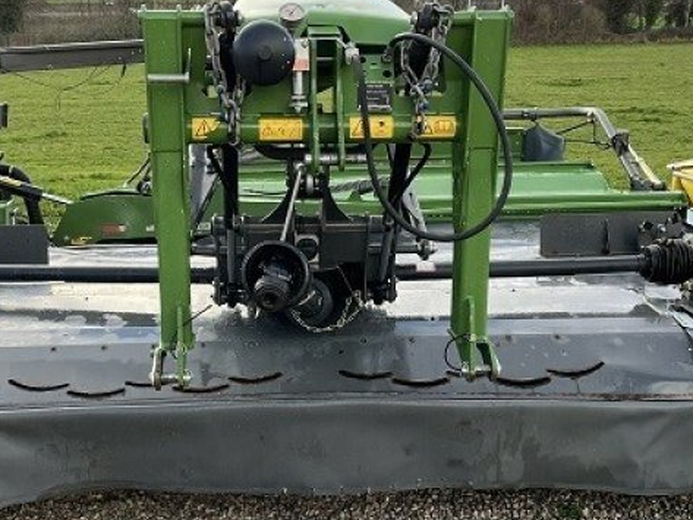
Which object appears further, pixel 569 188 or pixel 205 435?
pixel 569 188

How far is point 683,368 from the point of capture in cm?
329

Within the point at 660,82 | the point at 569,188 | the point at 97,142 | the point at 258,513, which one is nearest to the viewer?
the point at 258,513

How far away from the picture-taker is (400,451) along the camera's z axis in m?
3.18

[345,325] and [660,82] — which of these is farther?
[660,82]

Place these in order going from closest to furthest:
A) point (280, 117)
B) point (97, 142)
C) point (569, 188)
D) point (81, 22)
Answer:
point (280, 117)
point (569, 188)
point (97, 142)
point (81, 22)

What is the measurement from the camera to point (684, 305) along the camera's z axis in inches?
145

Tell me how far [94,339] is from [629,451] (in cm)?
176

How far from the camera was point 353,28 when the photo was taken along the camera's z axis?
2948 millimetres

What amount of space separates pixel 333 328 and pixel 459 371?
0.47 m

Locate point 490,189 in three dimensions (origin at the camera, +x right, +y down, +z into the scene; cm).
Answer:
(42, -21, 304)

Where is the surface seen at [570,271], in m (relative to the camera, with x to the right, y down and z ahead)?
(0.80, 0.04, 3.69)

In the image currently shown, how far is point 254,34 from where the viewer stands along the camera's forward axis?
2.68 meters

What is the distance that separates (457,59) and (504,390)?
1.09 m

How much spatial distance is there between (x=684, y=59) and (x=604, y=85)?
28.0 feet

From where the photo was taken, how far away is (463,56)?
2.99m

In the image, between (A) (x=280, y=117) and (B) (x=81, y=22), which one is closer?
(A) (x=280, y=117)

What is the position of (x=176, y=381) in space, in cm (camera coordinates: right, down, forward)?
(-51, 36, 302)

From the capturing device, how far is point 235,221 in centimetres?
323

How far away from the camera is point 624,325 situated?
3.48 meters

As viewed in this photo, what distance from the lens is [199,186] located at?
4494 millimetres

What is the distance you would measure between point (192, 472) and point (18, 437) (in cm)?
54

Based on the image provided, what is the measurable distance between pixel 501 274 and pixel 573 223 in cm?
69
